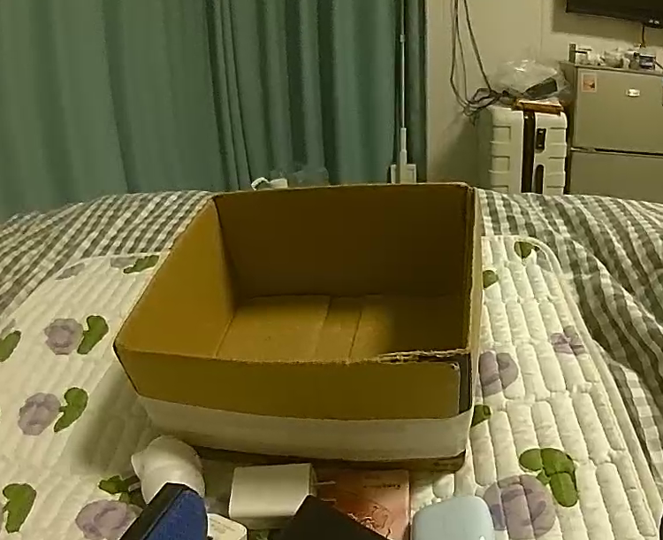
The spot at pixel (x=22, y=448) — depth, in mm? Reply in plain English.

The camera sees the spot at pixel (x=22, y=448) at a depth of 365 mm.

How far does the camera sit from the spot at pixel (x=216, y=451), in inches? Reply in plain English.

The spot at pixel (x=216, y=451) sits 14.0 in from the camera.

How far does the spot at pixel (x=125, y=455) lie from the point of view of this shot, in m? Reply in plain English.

Measured from the camera, the spot at pixel (x=125, y=455) is 0.374 m away.

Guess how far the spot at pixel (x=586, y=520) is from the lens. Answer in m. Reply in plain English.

The camera is separated from the spot at pixel (x=586, y=520) by 0.262 m.

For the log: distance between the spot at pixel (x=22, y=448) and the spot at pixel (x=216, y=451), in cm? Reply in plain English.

The distance of the spot at pixel (x=22, y=448) from the spot at pixel (x=216, y=451) is about 16.8 cm.

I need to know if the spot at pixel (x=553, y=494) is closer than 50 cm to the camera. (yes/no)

Yes.

